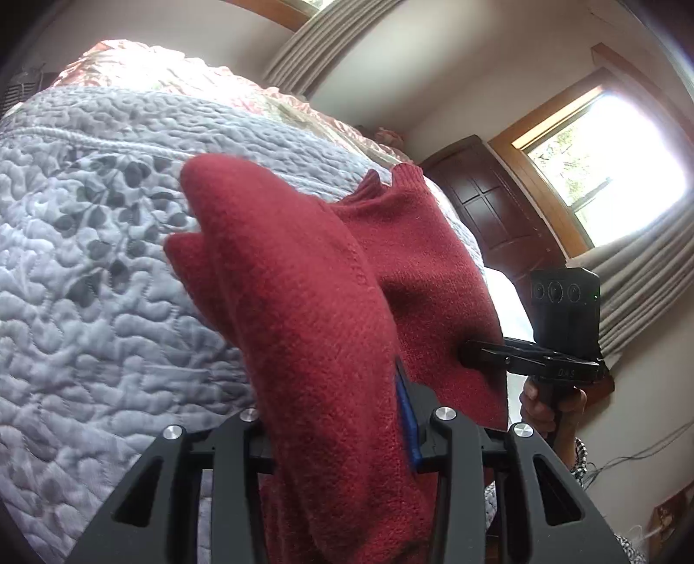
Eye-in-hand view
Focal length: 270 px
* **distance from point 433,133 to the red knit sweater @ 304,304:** 2168 mm
